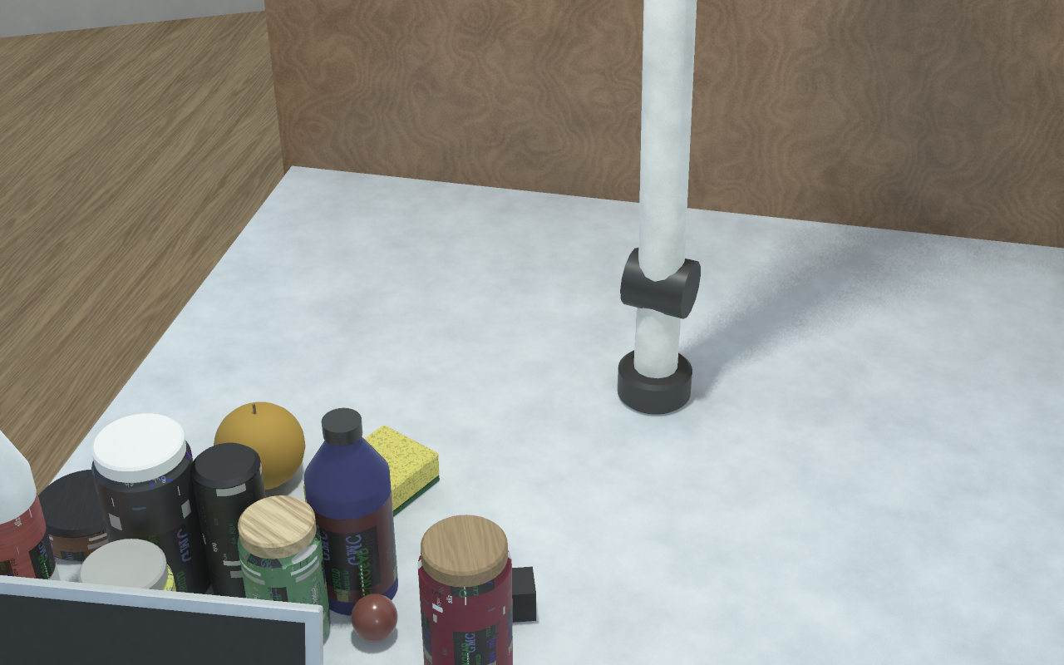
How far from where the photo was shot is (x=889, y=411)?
1.330 m

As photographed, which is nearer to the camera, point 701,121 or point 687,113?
point 687,113

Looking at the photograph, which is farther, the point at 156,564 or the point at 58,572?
the point at 58,572

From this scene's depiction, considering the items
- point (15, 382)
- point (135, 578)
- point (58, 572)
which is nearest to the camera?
point (135, 578)

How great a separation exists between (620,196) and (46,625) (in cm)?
96.1

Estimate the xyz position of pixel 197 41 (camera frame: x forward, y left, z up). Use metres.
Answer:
(3.965, 0.957, 0.831)

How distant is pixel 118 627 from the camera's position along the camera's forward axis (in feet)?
2.814

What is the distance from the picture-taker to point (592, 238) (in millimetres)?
1594

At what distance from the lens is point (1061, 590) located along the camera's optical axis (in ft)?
3.724

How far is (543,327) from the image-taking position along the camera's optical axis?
4.745ft

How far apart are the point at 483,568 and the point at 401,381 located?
431 millimetres

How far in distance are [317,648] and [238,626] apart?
5.0cm

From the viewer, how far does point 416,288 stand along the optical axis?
4.941ft

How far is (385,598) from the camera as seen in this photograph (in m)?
1.083

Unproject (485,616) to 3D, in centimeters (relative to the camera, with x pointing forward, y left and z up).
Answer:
(98.4, 3.3, -20.2)

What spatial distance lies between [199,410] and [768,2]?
733mm

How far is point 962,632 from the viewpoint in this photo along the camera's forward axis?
1.097 meters

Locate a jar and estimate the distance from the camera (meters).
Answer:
(151,493), 1.037 meters
